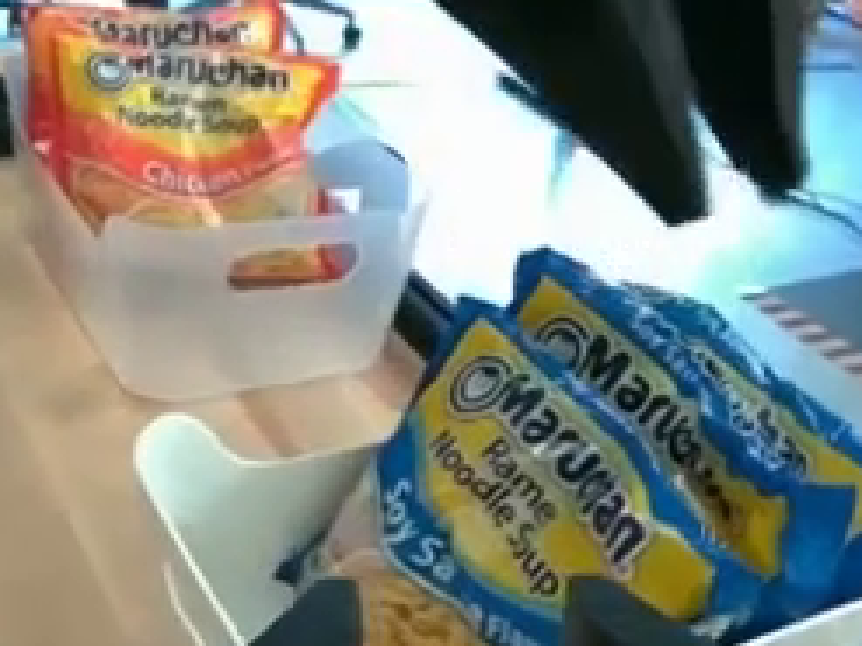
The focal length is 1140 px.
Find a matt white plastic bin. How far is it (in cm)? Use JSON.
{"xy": [197, 340], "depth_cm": 45.4}
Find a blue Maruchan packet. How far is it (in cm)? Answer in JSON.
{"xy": [779, 515], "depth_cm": 27.6}
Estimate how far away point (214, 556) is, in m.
0.347
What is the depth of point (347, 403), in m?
0.481
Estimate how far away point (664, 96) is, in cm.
20.5
